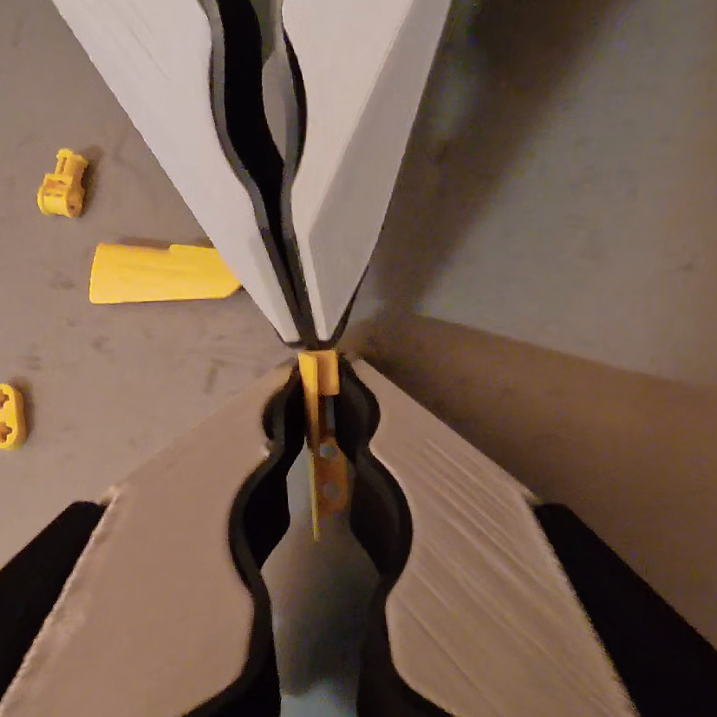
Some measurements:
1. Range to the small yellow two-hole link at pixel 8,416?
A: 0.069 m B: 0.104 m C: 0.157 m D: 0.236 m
C
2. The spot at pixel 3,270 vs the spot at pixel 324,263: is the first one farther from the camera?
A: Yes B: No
A
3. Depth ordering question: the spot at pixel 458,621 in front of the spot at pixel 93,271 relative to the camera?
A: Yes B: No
A
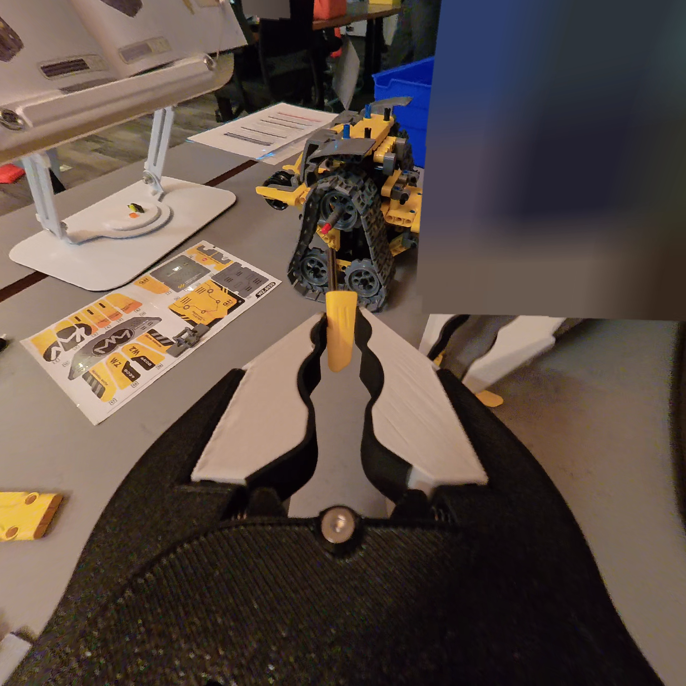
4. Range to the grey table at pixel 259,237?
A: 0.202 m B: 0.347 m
B
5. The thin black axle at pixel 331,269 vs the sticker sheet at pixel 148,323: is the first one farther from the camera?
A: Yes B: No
B
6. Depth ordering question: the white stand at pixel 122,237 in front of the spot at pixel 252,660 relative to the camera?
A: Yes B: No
B
